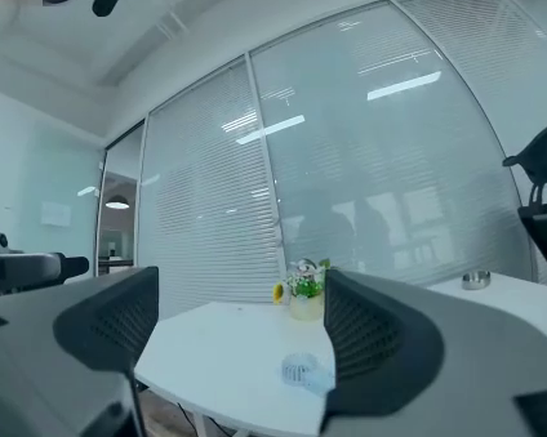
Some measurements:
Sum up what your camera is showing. My gripper is open in front of a white table with a few small items on it, next to a glass wall with blinds.
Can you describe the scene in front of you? I see a white table in a bright room, with a pot of flowers, a small light blue handheld item and a round metal container on it. Behind the table is a wall of glass panels with blinds, and a doorway stands on the left. The dark-tipped jaws of my gripper reach in from the bottom.
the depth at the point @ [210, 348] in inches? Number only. 19.0
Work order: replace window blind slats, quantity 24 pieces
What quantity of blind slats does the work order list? The work order lists 24 pieces.
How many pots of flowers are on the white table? Just one.
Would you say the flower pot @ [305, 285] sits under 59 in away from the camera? Yes.
